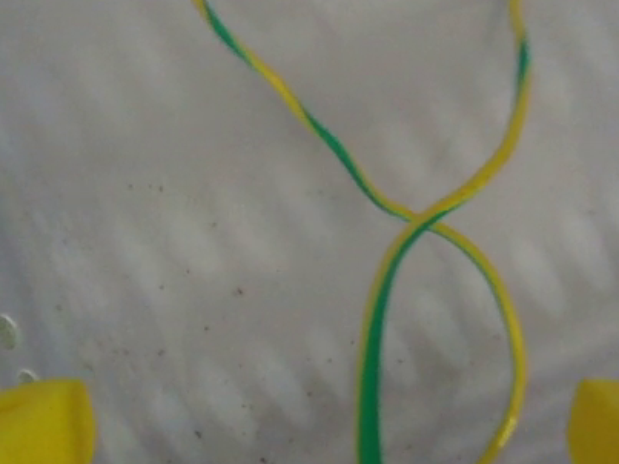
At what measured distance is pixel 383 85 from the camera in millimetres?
165

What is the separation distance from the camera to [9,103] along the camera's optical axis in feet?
0.546

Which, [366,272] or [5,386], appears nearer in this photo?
[5,386]

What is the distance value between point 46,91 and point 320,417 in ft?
0.386

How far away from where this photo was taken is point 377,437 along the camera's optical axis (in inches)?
6.60

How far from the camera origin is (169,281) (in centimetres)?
16.7

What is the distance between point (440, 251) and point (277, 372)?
0.055 metres

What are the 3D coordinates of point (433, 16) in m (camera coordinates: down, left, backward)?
(-0.060, -0.035, -0.164)

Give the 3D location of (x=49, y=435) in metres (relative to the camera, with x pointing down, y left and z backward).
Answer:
(0.028, 0.035, -0.085)

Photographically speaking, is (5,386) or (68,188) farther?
(68,188)

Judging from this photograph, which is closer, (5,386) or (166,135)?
(5,386)

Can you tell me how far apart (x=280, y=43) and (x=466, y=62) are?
52 millimetres

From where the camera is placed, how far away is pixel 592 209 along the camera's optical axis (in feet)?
0.540

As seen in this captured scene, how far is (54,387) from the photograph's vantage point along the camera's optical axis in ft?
0.288

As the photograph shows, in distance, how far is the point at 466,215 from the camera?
0.165 meters

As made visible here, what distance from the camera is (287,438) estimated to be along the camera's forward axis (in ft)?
0.552
